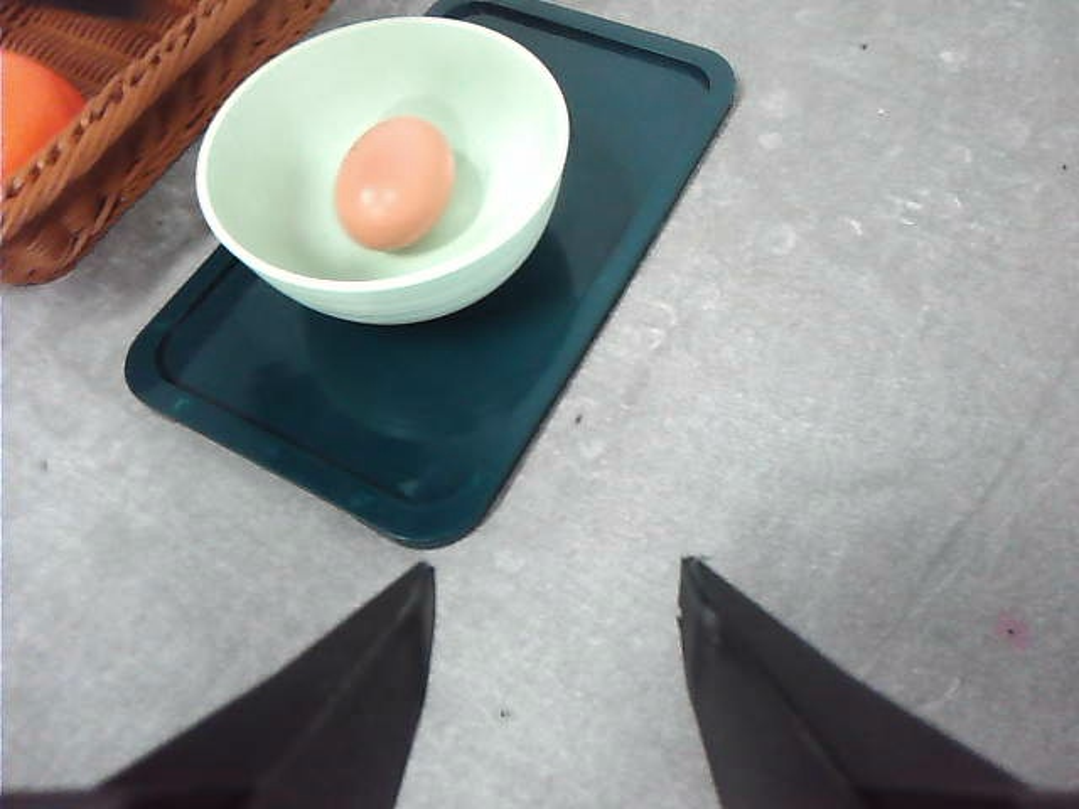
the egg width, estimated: 2.1 inches
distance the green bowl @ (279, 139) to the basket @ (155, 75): 2.2 inches
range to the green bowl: 11.6 inches
